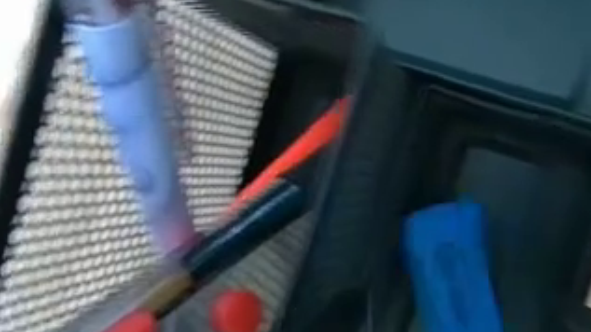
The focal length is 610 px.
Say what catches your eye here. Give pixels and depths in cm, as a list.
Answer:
- small blue eraser (453, 288): 16.8 cm

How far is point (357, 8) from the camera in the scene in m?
0.19

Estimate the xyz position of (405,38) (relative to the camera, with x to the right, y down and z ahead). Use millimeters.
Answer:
(34, -39, 184)

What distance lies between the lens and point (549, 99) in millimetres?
169

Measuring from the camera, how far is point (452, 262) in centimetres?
17.0

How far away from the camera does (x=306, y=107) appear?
194 mm

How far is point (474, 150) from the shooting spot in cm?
17.5

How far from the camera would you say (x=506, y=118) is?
166mm

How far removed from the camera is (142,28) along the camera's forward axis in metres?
0.11

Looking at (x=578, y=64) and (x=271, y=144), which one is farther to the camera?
(x=271, y=144)

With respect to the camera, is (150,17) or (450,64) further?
(450,64)

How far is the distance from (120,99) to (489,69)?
0.11 m

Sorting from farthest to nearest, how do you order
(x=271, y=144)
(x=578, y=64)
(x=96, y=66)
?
1. (x=271, y=144)
2. (x=578, y=64)
3. (x=96, y=66)

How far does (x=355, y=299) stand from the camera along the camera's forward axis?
3.86 inches

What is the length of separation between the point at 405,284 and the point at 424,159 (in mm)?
39

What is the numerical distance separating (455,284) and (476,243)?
0.01 metres

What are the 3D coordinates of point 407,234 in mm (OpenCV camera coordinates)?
(33, 20, 175)
